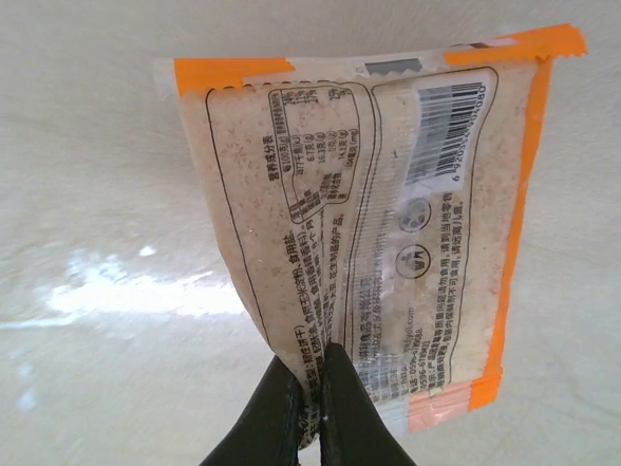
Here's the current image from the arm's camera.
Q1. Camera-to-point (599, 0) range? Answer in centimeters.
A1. 10.9

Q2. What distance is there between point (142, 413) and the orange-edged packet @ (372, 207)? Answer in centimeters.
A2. 11.8

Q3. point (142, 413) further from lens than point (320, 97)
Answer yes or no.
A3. yes

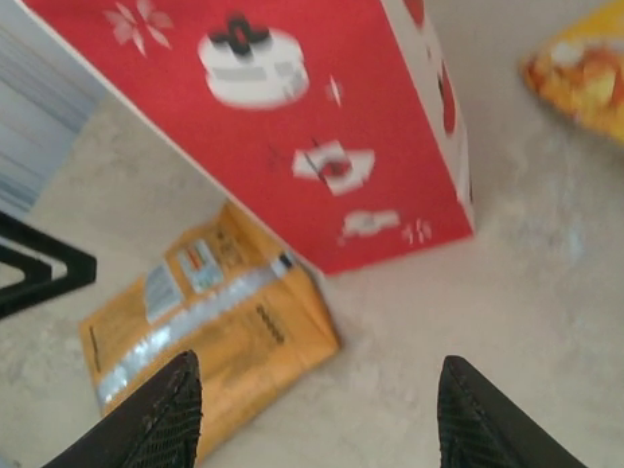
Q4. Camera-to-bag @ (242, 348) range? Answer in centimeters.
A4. 35.5

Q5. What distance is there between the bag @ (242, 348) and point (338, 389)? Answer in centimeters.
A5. 6.8

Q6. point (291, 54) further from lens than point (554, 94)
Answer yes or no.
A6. no

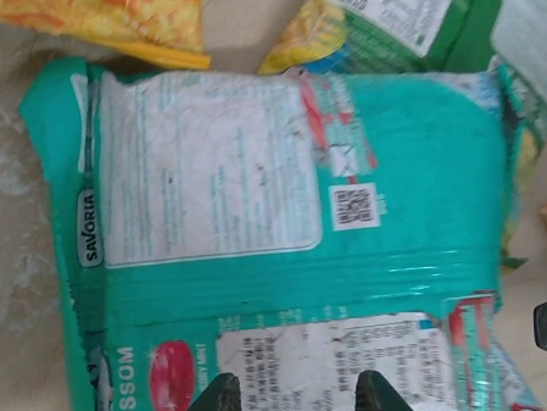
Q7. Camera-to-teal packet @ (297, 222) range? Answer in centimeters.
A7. 12.3

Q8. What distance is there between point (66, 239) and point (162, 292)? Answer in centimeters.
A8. 3.0

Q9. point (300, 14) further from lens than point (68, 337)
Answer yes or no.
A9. yes

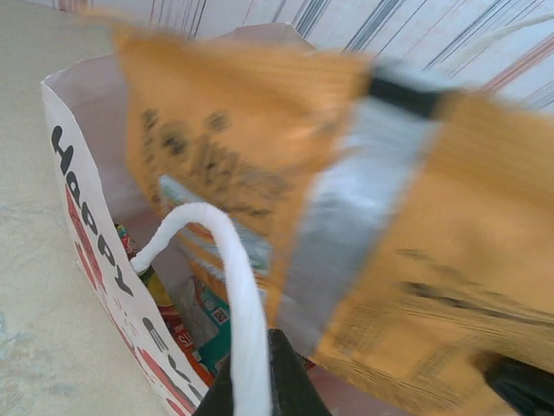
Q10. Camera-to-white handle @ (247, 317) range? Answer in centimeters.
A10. 7.9

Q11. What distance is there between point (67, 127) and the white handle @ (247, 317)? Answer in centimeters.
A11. 9.7

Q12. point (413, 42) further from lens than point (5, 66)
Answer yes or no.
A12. yes

